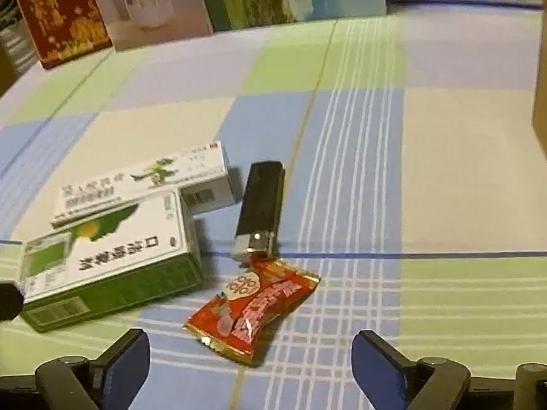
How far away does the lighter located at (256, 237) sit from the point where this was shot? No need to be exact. approx. 27 cm
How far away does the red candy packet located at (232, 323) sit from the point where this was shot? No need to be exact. approx. 23 cm
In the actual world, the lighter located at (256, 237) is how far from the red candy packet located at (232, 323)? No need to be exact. approx. 6 cm
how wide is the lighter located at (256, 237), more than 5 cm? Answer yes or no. no
